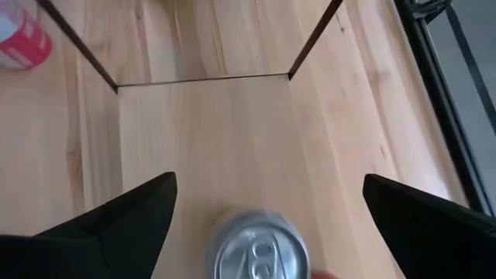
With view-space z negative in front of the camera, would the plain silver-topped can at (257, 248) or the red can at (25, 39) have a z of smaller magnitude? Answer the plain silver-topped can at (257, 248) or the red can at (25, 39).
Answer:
The plain silver-topped can
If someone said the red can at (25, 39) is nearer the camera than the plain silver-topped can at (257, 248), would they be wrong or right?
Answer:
Wrong
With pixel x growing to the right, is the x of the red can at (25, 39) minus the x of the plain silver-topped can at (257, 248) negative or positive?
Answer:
Negative
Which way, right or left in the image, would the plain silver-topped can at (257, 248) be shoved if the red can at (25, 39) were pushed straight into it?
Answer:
Right
